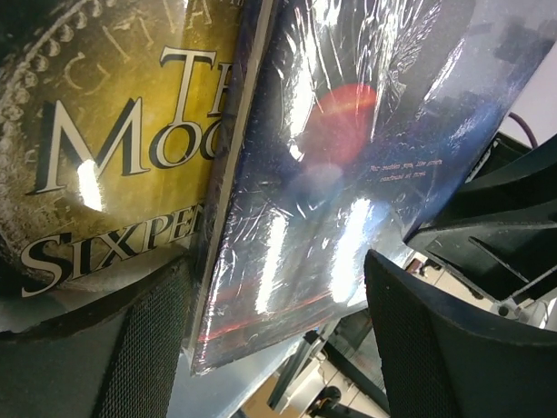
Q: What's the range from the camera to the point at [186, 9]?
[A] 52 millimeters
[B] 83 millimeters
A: [B]
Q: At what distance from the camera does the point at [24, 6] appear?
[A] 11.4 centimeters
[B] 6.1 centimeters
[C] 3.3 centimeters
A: [B]
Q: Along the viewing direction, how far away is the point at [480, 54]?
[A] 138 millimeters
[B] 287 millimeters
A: [A]
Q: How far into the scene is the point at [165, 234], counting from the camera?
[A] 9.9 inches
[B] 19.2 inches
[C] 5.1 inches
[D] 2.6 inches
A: [C]
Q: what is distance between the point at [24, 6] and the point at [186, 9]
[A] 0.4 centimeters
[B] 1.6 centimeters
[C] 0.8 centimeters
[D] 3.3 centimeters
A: [D]
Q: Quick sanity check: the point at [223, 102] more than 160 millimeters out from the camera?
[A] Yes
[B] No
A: [B]
